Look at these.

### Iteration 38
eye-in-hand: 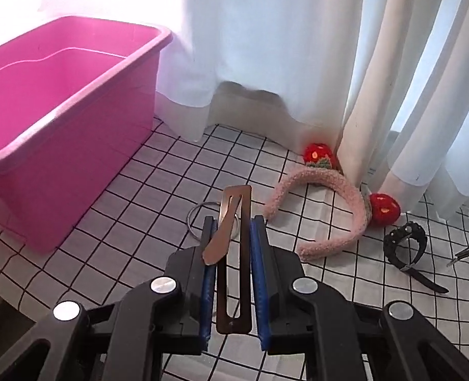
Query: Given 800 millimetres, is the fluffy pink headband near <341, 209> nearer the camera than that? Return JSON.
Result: {"value": true}
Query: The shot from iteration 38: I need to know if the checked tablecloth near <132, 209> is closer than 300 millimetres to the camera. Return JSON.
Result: {"value": false}

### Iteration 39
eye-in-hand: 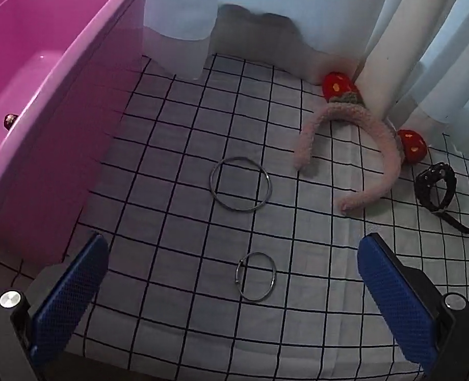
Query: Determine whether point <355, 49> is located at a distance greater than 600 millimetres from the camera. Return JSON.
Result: {"value": false}
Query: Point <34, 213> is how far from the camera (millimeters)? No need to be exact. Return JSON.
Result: {"value_mm": 199}
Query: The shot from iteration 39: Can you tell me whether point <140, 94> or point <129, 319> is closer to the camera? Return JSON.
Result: {"value": "point <129, 319>"}
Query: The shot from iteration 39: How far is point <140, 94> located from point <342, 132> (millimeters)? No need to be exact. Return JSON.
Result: {"value_mm": 292}
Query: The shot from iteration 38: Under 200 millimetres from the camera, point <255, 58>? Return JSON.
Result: {"value": false}
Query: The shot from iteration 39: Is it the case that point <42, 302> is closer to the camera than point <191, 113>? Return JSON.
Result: {"value": true}
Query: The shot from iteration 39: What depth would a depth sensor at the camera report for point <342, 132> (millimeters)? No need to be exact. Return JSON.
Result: {"value_mm": 427}
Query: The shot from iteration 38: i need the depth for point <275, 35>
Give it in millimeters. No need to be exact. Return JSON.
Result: {"value_mm": 448}
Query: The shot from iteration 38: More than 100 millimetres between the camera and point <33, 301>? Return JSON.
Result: {"value": true}
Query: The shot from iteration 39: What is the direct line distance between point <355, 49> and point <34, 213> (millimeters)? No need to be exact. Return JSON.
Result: {"value_mm": 431}
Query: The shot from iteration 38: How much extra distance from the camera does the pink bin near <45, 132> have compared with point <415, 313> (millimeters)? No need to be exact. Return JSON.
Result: {"value_mm": 171}
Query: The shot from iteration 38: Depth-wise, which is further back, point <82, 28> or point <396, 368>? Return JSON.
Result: {"value": "point <82, 28>"}
